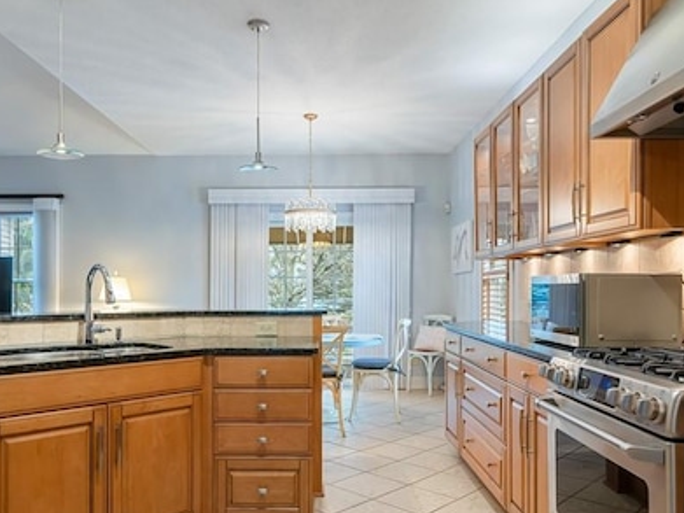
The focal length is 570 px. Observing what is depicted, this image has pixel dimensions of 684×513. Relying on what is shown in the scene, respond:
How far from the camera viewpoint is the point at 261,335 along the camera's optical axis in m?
3.07

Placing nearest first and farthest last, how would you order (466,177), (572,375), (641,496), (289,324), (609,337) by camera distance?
(641,496) < (572,375) < (609,337) < (289,324) < (466,177)

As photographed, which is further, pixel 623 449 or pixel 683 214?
pixel 683 214

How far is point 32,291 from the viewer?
20.8ft

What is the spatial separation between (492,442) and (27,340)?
91.6 inches

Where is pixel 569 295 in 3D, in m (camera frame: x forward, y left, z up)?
(2.46, -0.95, -0.17)

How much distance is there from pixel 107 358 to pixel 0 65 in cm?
297

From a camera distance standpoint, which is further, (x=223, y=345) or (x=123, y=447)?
(x=223, y=345)

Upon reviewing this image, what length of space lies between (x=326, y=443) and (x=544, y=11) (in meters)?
3.10

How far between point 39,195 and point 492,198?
514 centimetres

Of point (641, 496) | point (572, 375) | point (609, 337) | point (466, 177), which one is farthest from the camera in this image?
point (466, 177)

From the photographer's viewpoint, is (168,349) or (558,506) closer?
(558,506)

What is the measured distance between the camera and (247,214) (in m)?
6.45

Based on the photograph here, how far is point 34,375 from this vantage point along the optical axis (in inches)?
77.8

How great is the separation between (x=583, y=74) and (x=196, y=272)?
4808mm

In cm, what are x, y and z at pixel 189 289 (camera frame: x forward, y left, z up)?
(642, 177, -39)

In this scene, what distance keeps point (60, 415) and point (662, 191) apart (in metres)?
2.38

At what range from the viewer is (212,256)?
6.40 metres

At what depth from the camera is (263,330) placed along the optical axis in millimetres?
3087

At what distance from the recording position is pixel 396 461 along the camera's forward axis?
3723 millimetres

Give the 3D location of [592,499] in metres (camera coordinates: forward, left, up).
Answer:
(1.79, -0.78, -0.77)

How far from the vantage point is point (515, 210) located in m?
3.49

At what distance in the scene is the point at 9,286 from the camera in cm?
572
